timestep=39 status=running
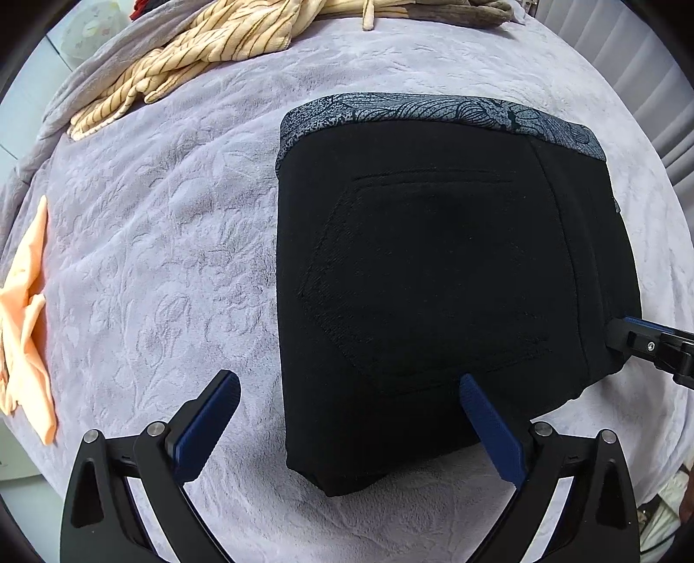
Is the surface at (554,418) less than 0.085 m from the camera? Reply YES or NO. NO
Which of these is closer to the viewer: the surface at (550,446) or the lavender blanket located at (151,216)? surface at (550,446)
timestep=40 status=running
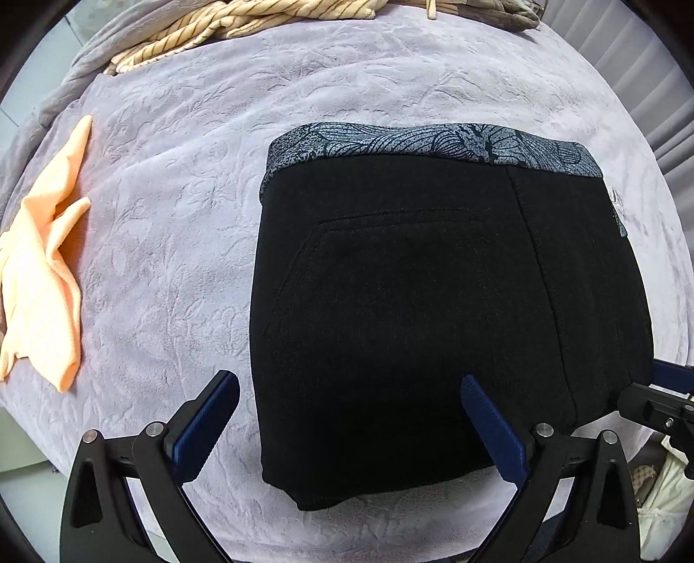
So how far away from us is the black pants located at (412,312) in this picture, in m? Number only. 0.110
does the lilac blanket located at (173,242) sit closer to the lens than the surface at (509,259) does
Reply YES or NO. NO
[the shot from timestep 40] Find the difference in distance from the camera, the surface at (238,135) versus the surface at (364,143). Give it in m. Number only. 0.068
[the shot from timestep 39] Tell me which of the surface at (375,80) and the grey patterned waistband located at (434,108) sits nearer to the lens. grey patterned waistband located at (434,108)
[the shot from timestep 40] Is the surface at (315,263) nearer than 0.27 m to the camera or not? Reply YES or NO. YES
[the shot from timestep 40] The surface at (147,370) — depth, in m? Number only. 0.146
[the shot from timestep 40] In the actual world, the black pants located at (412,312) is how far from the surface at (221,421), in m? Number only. 0.091
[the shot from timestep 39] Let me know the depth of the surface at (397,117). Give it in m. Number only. 0.126
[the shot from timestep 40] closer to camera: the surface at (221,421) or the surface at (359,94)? surface at (221,421)
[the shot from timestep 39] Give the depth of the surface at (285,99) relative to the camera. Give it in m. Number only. 0.203
